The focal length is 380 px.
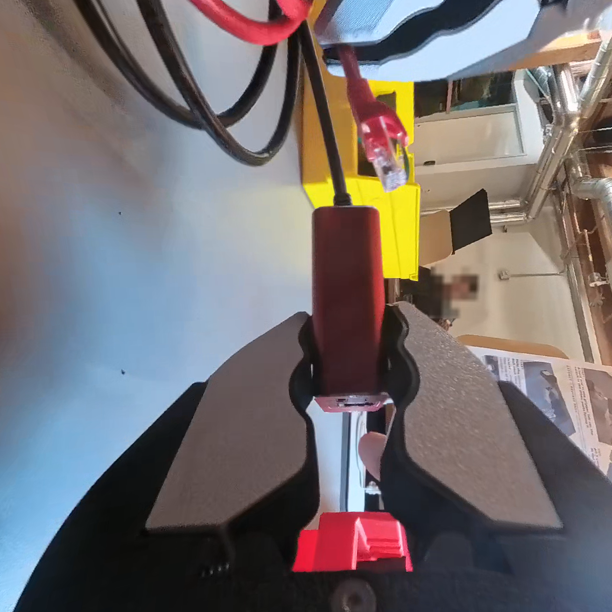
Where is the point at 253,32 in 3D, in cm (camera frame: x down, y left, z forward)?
(-7.7, 1.3, 11.9)

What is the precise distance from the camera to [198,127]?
161mm

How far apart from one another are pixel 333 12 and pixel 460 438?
0.145 metres

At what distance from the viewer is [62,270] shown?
0.369 ft

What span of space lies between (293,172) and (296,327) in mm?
240

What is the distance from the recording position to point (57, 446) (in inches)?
4.14

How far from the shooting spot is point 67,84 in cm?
12.1

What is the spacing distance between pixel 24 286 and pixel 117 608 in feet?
0.260

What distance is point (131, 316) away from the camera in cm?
13.5

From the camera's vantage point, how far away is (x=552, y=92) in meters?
4.214

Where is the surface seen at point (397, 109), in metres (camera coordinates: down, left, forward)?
(-0.257, -0.127, 0.512)

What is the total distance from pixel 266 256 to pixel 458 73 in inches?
5.73

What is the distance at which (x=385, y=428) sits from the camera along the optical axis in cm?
75.1

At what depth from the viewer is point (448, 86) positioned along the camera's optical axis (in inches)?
133.08

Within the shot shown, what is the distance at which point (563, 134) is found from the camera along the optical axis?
3.926 metres

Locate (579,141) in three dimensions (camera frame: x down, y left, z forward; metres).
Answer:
(-1.900, -3.219, 4.177)

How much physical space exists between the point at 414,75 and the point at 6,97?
0.455 feet

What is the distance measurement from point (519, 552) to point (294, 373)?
61 millimetres
